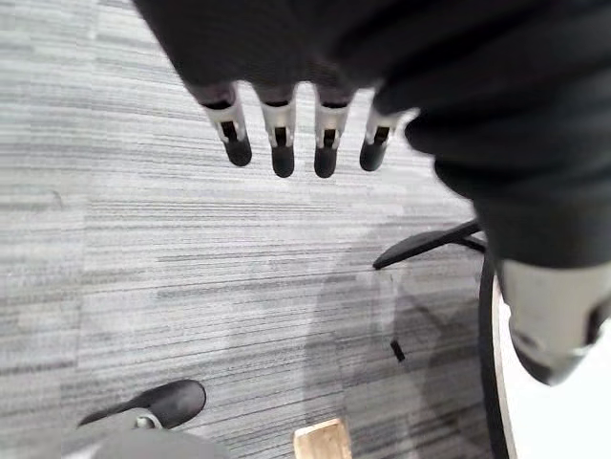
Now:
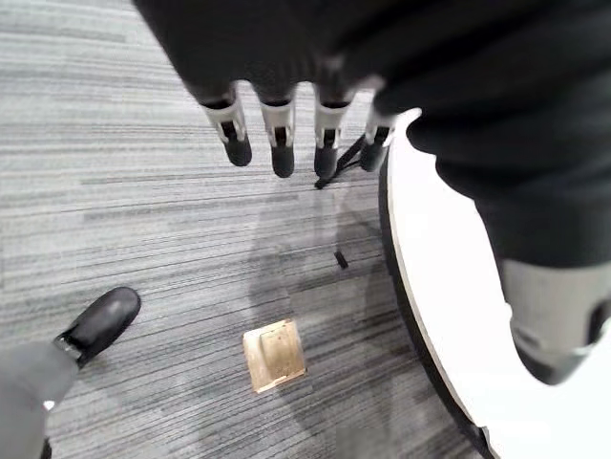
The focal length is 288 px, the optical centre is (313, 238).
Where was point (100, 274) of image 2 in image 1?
[166, 356]
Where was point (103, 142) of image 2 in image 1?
[181, 219]
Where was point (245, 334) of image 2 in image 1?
[297, 431]
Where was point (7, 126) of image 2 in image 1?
[96, 202]
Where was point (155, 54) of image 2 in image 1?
hidden
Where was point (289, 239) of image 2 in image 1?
[347, 324]
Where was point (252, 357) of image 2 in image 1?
[302, 458]
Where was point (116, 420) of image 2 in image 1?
out of view
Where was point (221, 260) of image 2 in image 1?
[278, 345]
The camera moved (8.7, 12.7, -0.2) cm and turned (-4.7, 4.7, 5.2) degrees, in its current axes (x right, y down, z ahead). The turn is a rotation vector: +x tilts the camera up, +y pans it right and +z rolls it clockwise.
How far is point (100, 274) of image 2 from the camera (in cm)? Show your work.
Same point in image 1: (166, 356)
Lens distortion: small
Corrected for the turn = (166, 356) rotated by (4.7, -4.7, -5.2) degrees = (151, 348)
Parallax in y = 348 - 274 = 74 px
Pixels from centre = 348 - 238 = 110 px
Depth = (focal length * move down - pixels from centre * move ahead) / parallax = (288 * 12.7 - 110 * (-0.2)) / 74 = (3657.6 - (-22)) / 74 = 3679.6 / 74 = 49.7 cm
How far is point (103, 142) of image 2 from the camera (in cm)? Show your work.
Same point in image 1: (181, 219)
Lens distortion: small
Corrected for the turn = (181, 219) rotated by (4.7, -4.7, -5.2) degrees = (148, 208)
Parallax in y = 208 - 142 = 66 px
Pixels from centre = 208 - 238 = -30 px
Depth = (focal length * move down - pixels from centre * move ahead) / parallax = (288 * 12.7 - (-30) * (-0.2)) / 66 = (3657.6 - 6) / 66 = 3651.6 / 66 = 55.3 cm
